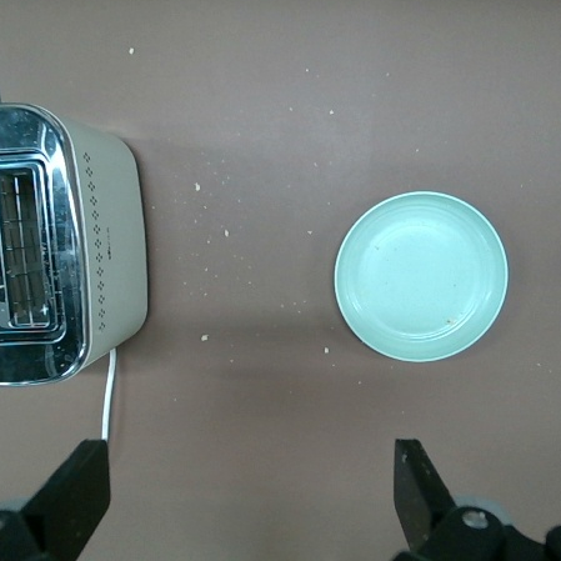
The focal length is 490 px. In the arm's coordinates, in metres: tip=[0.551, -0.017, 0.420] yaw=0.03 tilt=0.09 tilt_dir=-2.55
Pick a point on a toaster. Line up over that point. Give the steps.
Toaster: pixel (23, 198)
Spot straight below the gripper: (301, 270)
Error right in the picture ≈ -0.255 m
Error up in the picture ≈ 0.094 m
Picture right, in the arm's axes = (cos(yaw), sin(yaw)) = (cos(0.03), sin(0.03)) = (1.000, 0.030)
Picture up, in the arm's axes = (-sin(yaw), cos(yaw)) = (-0.030, 1.000)
Move = error right × picture right + error up × picture up = -0.255 × (1.000, 0.030) + 0.094 × (-0.030, 1.000) = (-0.258, 0.086) m
Target = tip + move = (0.551, -0.017) + (-0.258, 0.086) = (0.293, 0.069) m
Length of the move = √((-0.258)² + 0.086²) = 0.272 m
Lined up already (within 0.02 m)? 0.272 ≥ 0.02, so no
